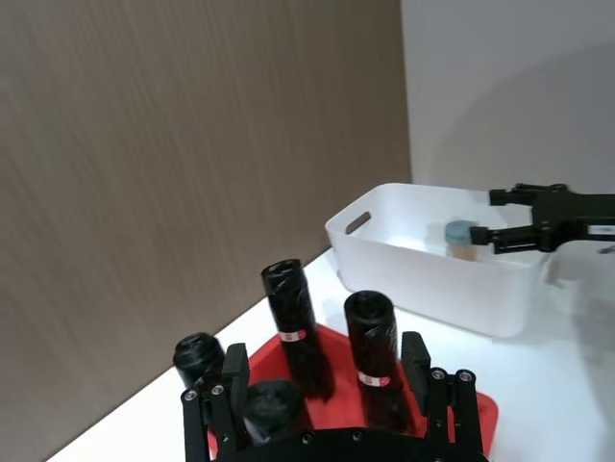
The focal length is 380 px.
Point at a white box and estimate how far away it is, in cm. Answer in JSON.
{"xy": [394, 255], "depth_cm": 50.3}
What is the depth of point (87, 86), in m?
0.40
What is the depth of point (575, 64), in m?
0.62
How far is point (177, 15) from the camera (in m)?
0.46
